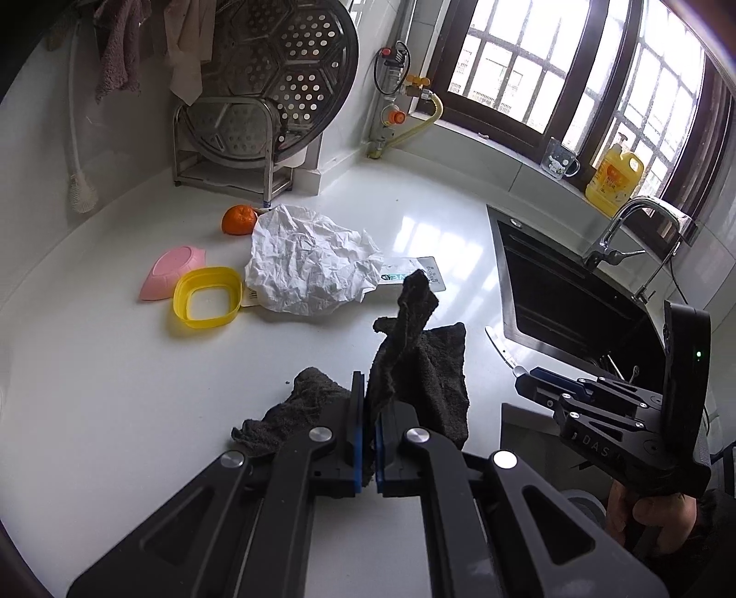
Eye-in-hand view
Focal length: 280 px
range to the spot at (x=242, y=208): 32.2 cm
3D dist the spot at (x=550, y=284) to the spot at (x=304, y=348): 67.8 cm
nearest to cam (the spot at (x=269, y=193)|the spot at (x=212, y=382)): the spot at (x=212, y=382)
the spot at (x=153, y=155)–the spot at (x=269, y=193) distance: 23.9 cm
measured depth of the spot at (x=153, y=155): 31.9 cm
